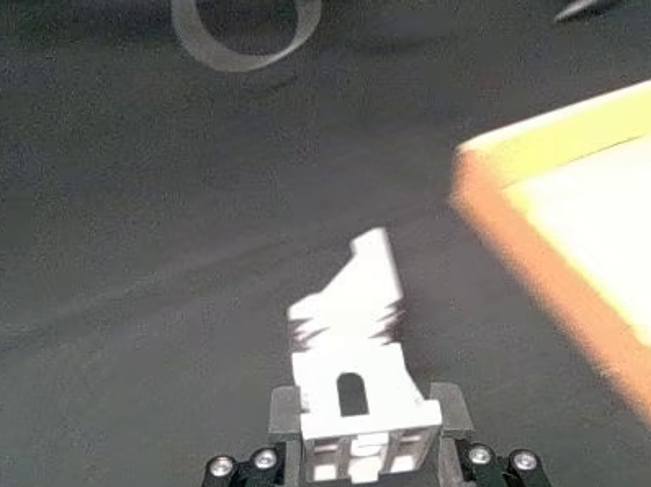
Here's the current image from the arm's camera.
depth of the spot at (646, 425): 268mm
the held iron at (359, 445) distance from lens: 153mm
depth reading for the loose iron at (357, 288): 270mm
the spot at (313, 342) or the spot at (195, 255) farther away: the spot at (195, 255)
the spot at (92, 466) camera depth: 254mm
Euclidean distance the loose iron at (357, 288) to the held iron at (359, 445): 120mm
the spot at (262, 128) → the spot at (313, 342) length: 165mm
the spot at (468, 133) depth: 393mm
